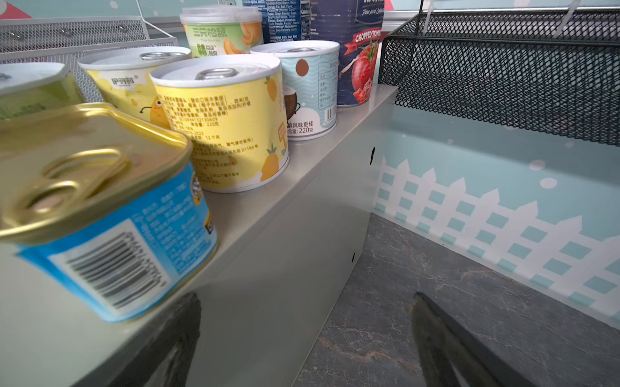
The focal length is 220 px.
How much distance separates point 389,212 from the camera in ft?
2.068

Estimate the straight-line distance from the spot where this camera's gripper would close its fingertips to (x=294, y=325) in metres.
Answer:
0.176

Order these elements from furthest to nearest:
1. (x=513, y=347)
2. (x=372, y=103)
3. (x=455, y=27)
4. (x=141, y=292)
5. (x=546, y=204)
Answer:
(x=546, y=204)
(x=513, y=347)
(x=455, y=27)
(x=372, y=103)
(x=141, y=292)

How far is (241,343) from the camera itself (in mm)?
148

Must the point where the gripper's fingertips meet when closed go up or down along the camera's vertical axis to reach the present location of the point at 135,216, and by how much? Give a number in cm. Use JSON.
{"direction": "up", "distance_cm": 4.1}

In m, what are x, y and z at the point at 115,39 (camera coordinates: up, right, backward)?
(0.288, -0.399, -0.457)

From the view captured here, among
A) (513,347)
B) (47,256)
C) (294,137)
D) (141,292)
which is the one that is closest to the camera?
(47,256)

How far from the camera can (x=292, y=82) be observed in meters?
0.165

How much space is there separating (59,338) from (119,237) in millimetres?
51

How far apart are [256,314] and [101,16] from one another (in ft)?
2.060

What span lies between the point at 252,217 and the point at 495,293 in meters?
0.556

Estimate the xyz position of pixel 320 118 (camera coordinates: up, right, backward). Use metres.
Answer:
(0.053, 0.013, -0.186)

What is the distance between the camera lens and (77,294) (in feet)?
0.227

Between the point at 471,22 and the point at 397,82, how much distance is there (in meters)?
0.165

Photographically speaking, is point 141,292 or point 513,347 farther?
point 513,347

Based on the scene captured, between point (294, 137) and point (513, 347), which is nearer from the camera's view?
point (294, 137)

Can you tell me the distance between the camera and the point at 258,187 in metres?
0.143

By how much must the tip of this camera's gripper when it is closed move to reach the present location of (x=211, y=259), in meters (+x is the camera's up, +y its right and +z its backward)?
(0.017, -0.043, -0.008)

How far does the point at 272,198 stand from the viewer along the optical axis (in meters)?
0.134

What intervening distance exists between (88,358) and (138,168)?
0.211 ft

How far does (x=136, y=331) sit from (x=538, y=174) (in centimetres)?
58.4

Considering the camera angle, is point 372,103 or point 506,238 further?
point 506,238

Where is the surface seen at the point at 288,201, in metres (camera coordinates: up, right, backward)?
(-0.010, -0.011, -0.142)

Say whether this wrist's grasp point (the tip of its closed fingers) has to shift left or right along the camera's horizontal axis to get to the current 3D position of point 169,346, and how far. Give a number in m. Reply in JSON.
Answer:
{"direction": "left", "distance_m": 0.045}

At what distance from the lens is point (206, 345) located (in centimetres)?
11.6

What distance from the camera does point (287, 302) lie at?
199mm

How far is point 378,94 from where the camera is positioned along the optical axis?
0.277 meters
